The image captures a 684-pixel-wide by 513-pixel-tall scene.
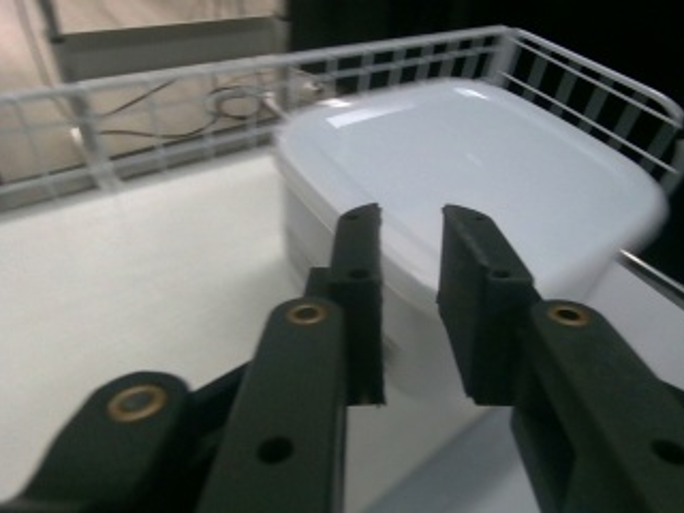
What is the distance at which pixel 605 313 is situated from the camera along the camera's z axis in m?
0.482

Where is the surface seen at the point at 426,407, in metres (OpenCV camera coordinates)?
(0.068, 0.121, 0.367)

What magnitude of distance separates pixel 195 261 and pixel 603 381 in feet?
1.499

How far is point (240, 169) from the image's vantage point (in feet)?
1.982

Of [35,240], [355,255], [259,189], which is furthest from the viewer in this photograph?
[259,189]

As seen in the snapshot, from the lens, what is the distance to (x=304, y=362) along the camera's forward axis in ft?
0.220

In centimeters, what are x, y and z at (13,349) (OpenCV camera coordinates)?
(-26.3, 7.5, 39.4)

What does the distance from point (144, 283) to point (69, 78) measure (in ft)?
4.160

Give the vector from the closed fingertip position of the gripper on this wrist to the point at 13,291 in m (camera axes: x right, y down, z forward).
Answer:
(-0.309, 0.029, 0.324)

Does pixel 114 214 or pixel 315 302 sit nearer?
pixel 315 302

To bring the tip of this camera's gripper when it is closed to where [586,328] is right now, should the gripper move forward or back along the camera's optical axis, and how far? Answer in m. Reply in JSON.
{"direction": "back", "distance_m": 0.037}

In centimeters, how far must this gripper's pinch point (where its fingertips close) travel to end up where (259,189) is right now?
49.0

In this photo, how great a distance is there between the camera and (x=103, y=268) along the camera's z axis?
464mm

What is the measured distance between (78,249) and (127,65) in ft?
3.268

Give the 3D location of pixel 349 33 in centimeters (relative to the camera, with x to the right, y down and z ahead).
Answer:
(1.4, -36.8, 76.3)

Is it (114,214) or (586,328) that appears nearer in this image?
(586,328)

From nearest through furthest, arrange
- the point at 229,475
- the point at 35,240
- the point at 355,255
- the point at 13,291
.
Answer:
the point at 229,475 < the point at 355,255 < the point at 13,291 < the point at 35,240

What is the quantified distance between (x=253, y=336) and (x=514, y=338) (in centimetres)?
35.5

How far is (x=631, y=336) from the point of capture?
46.1 centimetres

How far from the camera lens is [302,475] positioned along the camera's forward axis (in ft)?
0.161

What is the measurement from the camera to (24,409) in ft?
1.178

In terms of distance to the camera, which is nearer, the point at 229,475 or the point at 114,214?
the point at 229,475

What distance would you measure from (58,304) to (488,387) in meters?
0.436

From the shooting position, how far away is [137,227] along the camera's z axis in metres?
0.509

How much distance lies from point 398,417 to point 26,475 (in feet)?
0.842

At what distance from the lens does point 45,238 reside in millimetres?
484

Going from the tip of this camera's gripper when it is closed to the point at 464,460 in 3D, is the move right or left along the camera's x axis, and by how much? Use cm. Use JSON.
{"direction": "right", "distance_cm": 7.7}
